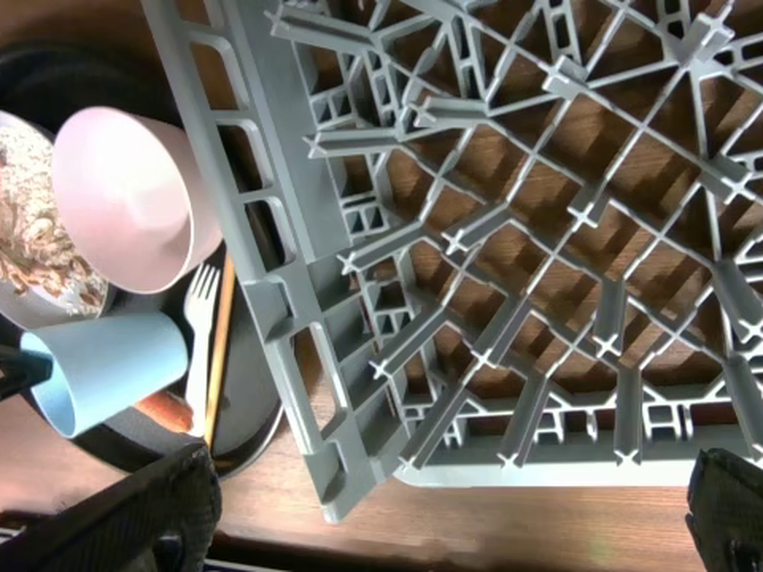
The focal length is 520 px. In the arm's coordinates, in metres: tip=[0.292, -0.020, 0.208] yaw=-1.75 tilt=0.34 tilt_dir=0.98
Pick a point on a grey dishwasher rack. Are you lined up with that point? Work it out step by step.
Grey dishwasher rack: pixel (619, 239)
Where the gripper would land: (576, 242)
Offset right in the picture ≈ 0.023 m
Offset up in the picture ≈ 0.003 m
Picture right, in the arm's axes = (cos(yaw), sin(yaw)) = (cos(-1.75), sin(-1.75)) = (-0.178, -0.984)
Picture up, in the arm's axes = (-sin(yaw), cos(yaw)) = (0.984, -0.178)
Move = offset right * picture right + offset up * picture up = 0.023 * (-0.178, -0.984) + 0.003 * (0.984, -0.178) = (-0.001, -0.023) m
New position = tip + move = (0.292, -0.020) + (-0.001, -0.023) = (0.291, -0.043) m
Distance to move = sqrt((-0.001)^2 + (-0.023)^2) = 0.023 m
Lined up (within 0.02 m)? 0.023 >= 0.02, so no
